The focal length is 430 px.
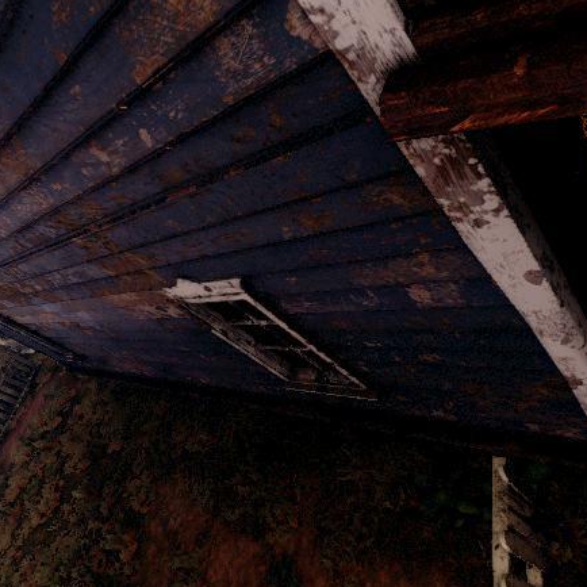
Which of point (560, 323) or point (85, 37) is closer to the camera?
point (85, 37)

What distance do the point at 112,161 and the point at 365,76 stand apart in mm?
1299

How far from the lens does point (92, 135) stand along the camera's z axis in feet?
5.92

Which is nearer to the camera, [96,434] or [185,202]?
[185,202]

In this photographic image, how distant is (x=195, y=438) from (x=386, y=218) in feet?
23.2

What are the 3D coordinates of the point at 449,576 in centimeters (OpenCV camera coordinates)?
(140, 251, 417)

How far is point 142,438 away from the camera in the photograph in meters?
8.62

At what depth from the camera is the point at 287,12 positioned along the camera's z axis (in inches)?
40.5

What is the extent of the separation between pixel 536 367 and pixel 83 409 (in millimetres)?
10736

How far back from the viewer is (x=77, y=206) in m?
2.48

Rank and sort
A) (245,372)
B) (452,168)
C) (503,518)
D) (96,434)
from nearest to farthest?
(452,168)
(503,518)
(245,372)
(96,434)

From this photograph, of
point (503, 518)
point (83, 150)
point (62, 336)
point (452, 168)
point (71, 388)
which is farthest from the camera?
point (71, 388)

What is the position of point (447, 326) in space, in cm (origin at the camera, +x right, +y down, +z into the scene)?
(77, 15, 219)

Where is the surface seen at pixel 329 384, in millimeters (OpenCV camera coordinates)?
(301, 742, 3729)

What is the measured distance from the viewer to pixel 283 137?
143 cm

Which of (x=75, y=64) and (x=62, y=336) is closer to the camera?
(x=75, y=64)

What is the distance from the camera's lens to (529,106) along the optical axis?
0.86m

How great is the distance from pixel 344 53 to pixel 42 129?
4.96 ft

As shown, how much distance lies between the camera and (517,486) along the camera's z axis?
3.48m

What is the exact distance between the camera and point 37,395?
13.2 metres

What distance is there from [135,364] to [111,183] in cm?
485

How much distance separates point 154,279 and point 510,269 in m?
2.31

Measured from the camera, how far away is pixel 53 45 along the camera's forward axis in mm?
1393
